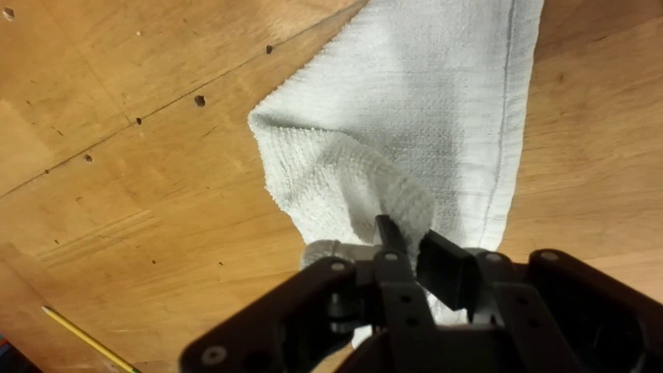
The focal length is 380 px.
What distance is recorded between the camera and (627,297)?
0.104m

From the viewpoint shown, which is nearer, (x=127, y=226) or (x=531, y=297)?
(x=531, y=297)

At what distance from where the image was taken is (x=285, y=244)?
0.361 meters

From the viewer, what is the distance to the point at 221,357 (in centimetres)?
8.3

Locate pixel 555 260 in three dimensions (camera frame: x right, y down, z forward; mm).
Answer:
(71, 23, 122)

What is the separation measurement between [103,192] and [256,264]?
0.178m

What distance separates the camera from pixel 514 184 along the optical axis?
259 mm

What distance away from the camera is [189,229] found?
15.34 inches

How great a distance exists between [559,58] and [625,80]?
0.125 feet

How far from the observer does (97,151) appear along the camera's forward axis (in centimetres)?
36.8

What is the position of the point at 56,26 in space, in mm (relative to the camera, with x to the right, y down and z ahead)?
(-223, -131, 307)

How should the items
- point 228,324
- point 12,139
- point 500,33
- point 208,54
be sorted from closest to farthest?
1. point 228,324
2. point 500,33
3. point 208,54
4. point 12,139

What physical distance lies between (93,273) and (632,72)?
0.576m

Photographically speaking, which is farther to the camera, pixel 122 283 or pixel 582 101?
pixel 122 283

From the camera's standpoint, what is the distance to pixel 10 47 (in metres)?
0.332

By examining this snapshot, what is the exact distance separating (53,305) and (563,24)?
70.5cm

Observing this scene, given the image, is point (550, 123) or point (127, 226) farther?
point (127, 226)

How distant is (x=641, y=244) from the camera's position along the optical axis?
262 millimetres

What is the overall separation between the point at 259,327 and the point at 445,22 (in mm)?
200

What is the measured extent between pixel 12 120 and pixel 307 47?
329 mm

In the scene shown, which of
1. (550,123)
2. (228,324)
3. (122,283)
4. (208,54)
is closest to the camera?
(228,324)

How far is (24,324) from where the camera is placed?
633 mm

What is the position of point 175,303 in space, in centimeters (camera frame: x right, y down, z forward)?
(-19.5, 14.2, 46.9)
